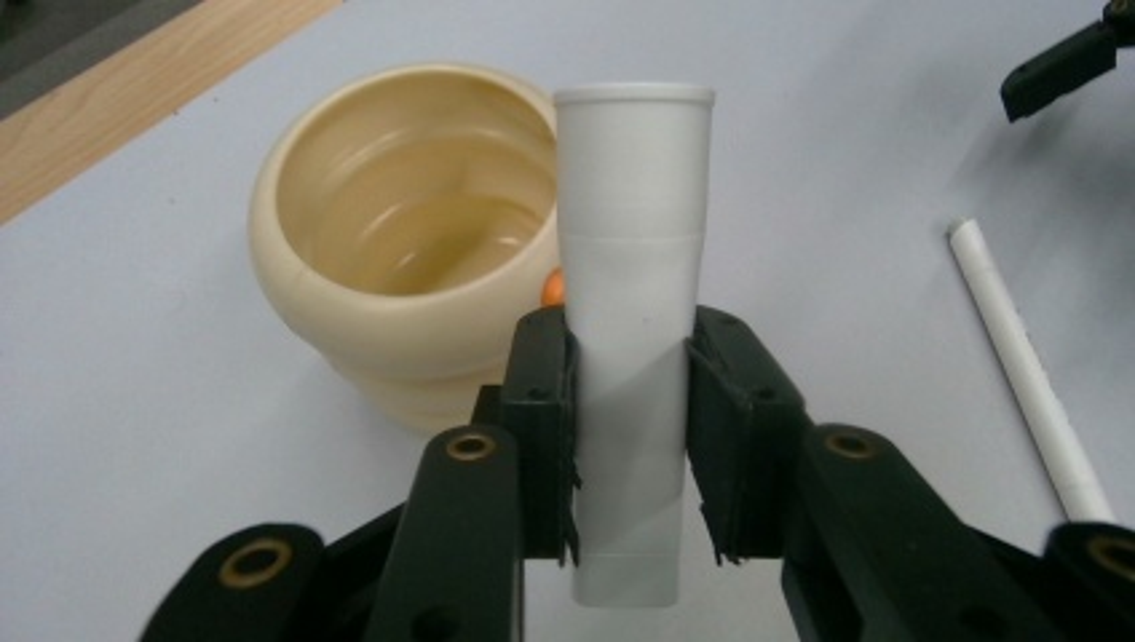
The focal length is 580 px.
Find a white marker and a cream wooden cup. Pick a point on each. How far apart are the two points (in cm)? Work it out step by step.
White marker: at (630, 335), depth ≈ 8.6 cm
Cream wooden cup: at (402, 260), depth ≈ 23.2 cm
Difference across the image ≈ 7.9 cm
Depth difference = 23.2 − 8.6 = 14.6 cm
Total distance = √(difference across the image² + depth difference²) = √(7.9² + 14.6²) = 16.6 cm
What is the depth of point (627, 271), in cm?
8.4
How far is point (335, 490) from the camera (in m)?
0.218
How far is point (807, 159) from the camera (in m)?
0.286
